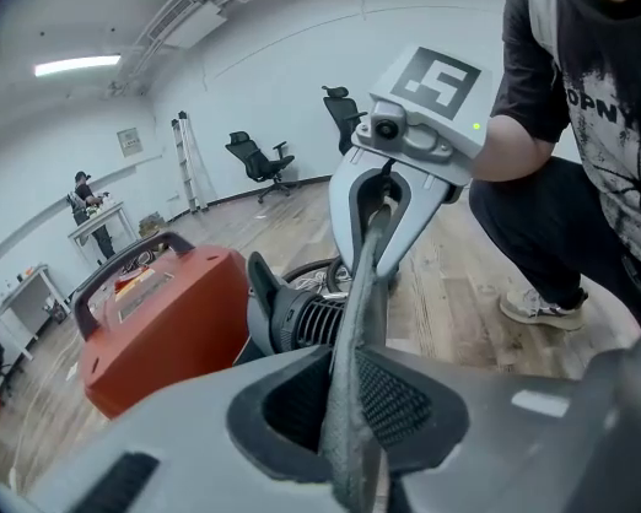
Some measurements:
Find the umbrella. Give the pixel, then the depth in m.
can't see any umbrella
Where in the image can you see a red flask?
not in view
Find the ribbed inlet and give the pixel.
(307, 316)
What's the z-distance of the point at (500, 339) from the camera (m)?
about 0.36 meters
